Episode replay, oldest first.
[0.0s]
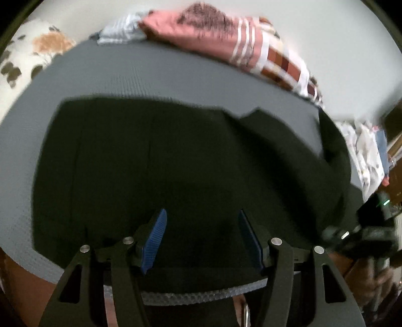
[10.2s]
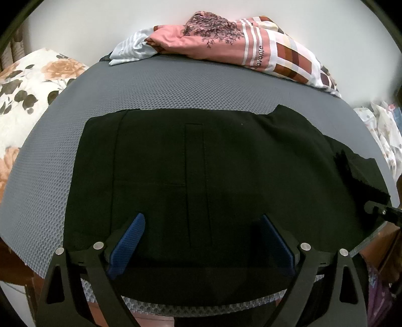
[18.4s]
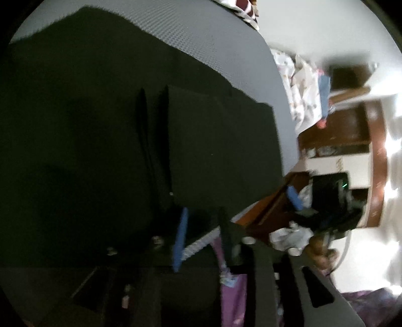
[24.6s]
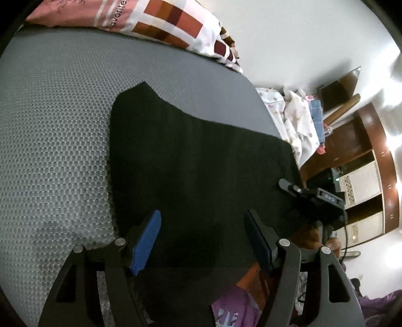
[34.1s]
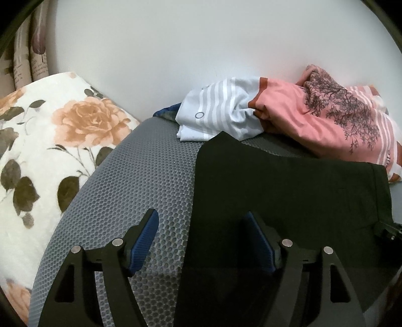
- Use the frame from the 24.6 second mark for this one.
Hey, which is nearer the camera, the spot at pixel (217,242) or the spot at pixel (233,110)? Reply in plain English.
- The spot at pixel (217,242), it seems.
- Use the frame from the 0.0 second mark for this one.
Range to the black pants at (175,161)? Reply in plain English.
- Estimated at 136 mm.
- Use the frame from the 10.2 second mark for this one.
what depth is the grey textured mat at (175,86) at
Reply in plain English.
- 251 mm from the camera.
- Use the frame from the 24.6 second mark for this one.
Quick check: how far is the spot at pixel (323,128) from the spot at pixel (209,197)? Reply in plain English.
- About 1218 mm, straight-line.
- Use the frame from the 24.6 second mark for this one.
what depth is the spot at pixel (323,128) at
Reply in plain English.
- That's 874 mm.
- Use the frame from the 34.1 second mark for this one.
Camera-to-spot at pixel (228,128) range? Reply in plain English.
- Roughly 225 mm.
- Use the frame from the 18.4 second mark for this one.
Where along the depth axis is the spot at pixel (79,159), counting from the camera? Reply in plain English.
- 74 mm from the camera.
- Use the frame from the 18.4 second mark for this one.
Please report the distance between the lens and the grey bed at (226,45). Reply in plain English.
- About 209 mm from the camera.
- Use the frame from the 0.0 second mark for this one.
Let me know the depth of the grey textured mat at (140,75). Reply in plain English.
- Maybe 217 mm.
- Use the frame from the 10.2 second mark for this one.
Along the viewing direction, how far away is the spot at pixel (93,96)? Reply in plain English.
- I'd estimate 223 mm.
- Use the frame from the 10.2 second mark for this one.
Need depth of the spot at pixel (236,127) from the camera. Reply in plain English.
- Estimated at 161 mm.
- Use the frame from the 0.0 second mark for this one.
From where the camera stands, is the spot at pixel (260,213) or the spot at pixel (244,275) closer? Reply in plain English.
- The spot at pixel (244,275) is in front.
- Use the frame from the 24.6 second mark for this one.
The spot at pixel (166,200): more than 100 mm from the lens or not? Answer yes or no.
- Yes
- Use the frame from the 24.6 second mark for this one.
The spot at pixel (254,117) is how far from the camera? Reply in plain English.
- The depth is 412 mm.
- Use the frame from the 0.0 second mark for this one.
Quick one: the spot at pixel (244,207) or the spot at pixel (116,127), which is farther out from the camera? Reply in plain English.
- That would be the spot at pixel (244,207).
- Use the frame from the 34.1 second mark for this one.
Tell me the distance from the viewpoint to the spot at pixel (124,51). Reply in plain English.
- I'd estimate 255 mm.
